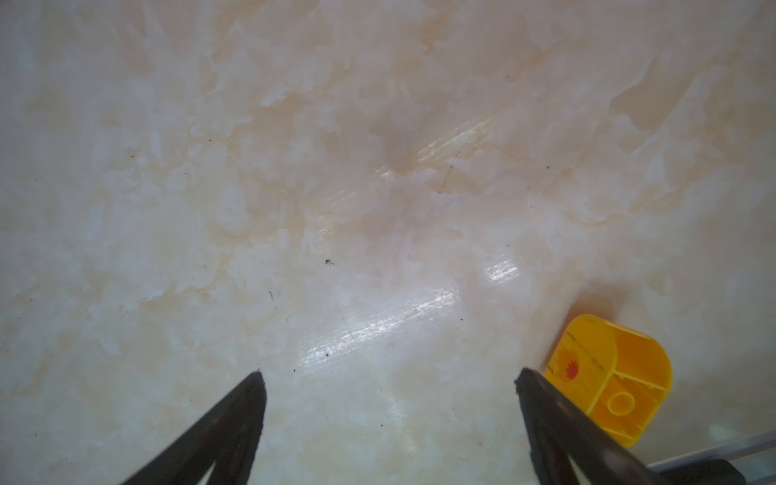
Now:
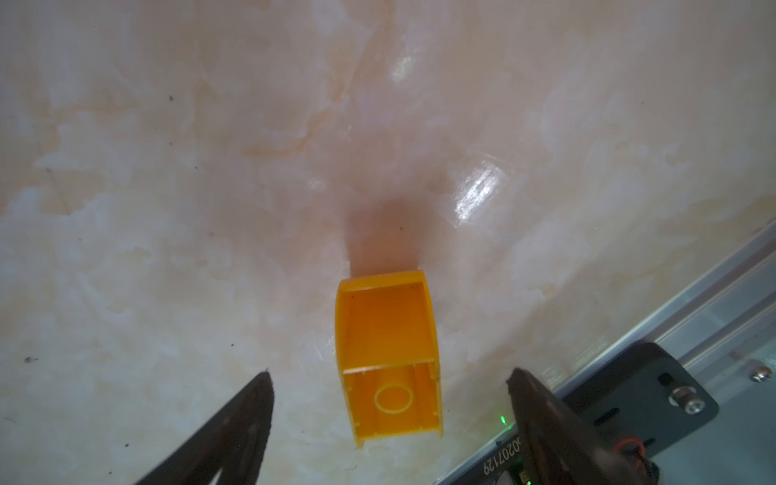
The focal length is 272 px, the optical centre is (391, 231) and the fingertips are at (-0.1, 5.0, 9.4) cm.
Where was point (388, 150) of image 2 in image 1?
[640, 252]
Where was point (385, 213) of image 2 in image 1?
[614, 286]
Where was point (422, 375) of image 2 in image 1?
[647, 396]
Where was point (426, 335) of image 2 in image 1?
[662, 371]
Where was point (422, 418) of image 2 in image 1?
[627, 426]
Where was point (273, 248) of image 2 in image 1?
[536, 272]
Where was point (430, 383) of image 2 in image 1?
[651, 404]
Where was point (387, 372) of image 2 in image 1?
[626, 384]
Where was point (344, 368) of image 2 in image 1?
[615, 369]
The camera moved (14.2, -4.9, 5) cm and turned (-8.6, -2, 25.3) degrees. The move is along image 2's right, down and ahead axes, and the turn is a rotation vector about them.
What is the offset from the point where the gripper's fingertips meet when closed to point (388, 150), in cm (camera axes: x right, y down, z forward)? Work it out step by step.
Match in image 1: (640, 252)
Lens distortion: small
With the camera's turn undone = (640, 252) rotated by (8.6, 2, -25.3) degrees = (641, 95)
Parallax in x = 641 - 388 = 253 px
Pixels from centre = 641 - 391 = 250 px
Depth = (focal length * move right - pixels from centre * move ahead) / parallax = (272 * 14.2 - 250 * 5) / 253 = (3862.4 - 1250) / 253 = 2612.4 / 253 = 10.3 cm
Right of the camera ~ -0.1 cm
Down from the camera ~ -2.9 cm
Offset = (right, down, depth) - fingertips = (-0.1, -2.9, 10.3) - (-0.1, 5.0, 9.4) = (0.0, -7.9, 0.9) cm
Between the fingers? no
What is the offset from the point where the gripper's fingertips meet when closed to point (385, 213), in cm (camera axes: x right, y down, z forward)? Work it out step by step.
Match in image 1: (614, 286)
Lens distortion: small
With the camera's turn undone = (614, 286) rotated by (8.6, 2, -25.3) degrees = (625, 141)
Parallax in x = 625 - 385 = 240 px
Pixels from centre = 625 - 391 = 234 px
Depth = (focal length * move right - pixels from centre * move ahead) / parallax = (272 * 14.2 - 234 * 5) / 240 = (3862.4 - 1170) / 240 = 2692.4 / 240 = 11.2 cm
Right of the camera = (x - centre x) * depth / focal length = (385 - 391) * 11.2 / 272 = -0.2 cm
Down from the camera = (y - centre y) * depth / focal length = (213 - 231) * 11.2 / 272 = -0.7 cm
Offset = (right, down, depth) - fingertips = (-0.2, -0.7, 11.2) - (-0.1, 5.0, 9.4) = (-0.1, -5.7, 1.8) cm
Between the fingers? no
